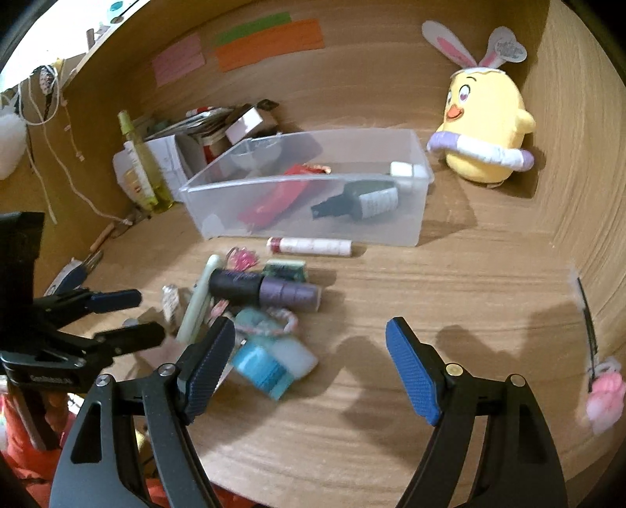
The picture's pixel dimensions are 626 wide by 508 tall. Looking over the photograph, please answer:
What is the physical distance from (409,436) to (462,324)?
0.295 feet

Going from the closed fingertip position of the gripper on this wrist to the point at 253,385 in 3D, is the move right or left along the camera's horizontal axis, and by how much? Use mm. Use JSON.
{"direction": "left", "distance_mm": 39}

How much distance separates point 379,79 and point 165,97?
465mm

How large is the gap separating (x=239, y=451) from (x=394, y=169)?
31.0cm

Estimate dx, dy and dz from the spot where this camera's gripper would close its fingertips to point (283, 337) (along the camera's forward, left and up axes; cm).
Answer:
(2.7, 1.8, -1.6)

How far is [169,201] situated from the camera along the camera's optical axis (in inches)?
15.96

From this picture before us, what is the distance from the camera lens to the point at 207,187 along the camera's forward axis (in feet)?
0.744

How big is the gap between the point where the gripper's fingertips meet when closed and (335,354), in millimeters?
43

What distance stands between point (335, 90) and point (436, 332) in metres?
0.405

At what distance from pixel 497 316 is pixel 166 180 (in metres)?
0.511

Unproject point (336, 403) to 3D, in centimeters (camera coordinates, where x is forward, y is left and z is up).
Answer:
(13.1, -1.7, -9.0)

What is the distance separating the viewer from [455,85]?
222 millimetres

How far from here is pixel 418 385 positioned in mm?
72

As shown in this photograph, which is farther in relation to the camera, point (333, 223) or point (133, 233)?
point (133, 233)

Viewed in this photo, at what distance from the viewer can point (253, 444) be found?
0.116 metres

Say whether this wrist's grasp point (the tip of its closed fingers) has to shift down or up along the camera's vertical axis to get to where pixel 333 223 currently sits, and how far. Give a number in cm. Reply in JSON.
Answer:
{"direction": "up", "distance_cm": 7.1}

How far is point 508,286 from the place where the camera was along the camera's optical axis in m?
0.159

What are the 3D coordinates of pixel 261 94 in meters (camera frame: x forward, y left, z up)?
(0.379, 0.090, 0.316)

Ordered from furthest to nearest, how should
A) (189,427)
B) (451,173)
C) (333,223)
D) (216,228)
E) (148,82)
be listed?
(148,82)
(451,173)
(216,228)
(333,223)
(189,427)

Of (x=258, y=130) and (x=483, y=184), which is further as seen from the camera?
(x=258, y=130)

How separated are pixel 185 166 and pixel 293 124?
0.705ft

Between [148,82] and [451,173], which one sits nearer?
[451,173]

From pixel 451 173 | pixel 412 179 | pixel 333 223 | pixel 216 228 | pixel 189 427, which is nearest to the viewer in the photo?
pixel 189 427

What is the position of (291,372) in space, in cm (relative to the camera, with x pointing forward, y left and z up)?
(12.9, 1.0, -6.6)

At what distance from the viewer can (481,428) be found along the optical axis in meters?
0.091

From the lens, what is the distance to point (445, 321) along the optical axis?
0.507ft

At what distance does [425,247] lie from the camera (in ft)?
0.700
